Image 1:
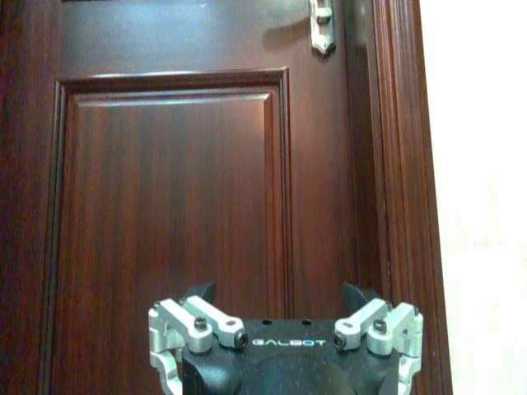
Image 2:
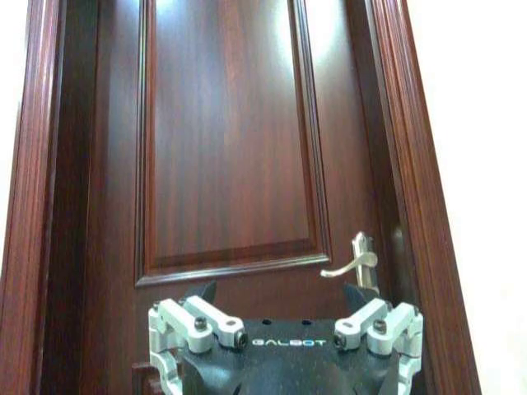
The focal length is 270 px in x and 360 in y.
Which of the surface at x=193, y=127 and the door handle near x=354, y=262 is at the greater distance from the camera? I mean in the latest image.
the surface at x=193, y=127
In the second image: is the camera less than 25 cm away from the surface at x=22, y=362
nope
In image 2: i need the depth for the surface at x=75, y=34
62.5 cm
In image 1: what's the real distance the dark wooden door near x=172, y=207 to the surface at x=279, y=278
21.5 cm
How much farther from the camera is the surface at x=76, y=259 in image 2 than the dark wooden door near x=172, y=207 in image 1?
9.3 cm
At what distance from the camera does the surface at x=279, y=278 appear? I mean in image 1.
47.2 cm
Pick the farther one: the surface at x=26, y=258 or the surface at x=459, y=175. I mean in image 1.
the surface at x=26, y=258
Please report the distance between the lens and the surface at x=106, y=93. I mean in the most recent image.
68.2 cm
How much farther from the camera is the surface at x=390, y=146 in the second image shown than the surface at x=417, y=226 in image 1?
16.8 cm
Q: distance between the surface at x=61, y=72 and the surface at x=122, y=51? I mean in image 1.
11.7 cm
